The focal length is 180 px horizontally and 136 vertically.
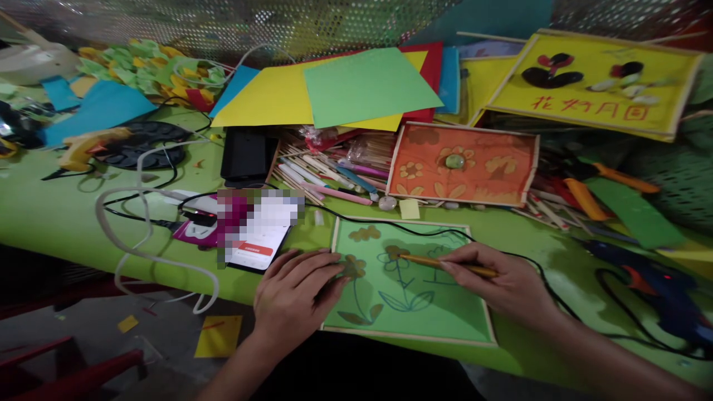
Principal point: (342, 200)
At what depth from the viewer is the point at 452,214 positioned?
283 mm

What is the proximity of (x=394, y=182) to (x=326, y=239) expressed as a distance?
15.9 centimetres

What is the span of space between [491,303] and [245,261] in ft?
0.956

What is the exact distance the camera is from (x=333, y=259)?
0.752 ft

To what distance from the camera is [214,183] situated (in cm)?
31.0

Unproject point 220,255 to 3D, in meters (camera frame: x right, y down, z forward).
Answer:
(-0.158, 0.095, 0.228)

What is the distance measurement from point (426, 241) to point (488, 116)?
0.291 metres

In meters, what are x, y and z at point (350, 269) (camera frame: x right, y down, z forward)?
(0.011, 0.125, 0.240)

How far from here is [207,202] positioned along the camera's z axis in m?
0.212

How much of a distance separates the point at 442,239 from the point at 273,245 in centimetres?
24.7

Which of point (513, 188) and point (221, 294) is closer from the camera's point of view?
point (221, 294)

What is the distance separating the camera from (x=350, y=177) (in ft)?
0.978

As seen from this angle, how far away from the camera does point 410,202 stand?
278 mm

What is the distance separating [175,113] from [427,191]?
58.8 centimetres

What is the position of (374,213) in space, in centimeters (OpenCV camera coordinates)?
(5.1, 2.6, 28.0)

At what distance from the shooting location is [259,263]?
0.237 m

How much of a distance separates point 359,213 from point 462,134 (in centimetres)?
21.9

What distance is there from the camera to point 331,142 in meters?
0.310

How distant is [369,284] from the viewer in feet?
0.764
